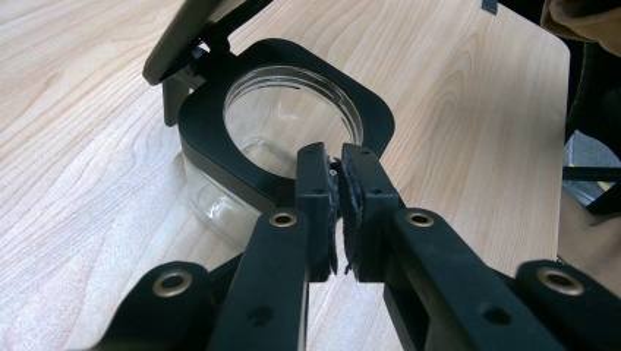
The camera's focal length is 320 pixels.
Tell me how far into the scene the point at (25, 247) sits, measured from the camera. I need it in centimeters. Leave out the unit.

15.4

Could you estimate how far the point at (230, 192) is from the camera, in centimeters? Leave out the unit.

11.5

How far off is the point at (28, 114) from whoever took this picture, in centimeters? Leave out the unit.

18.5

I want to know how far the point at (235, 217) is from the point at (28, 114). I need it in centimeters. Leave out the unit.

14.7

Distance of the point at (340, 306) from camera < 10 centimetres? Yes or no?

No.

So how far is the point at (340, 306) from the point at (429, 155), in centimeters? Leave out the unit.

13.9

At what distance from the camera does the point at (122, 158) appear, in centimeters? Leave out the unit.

18.7

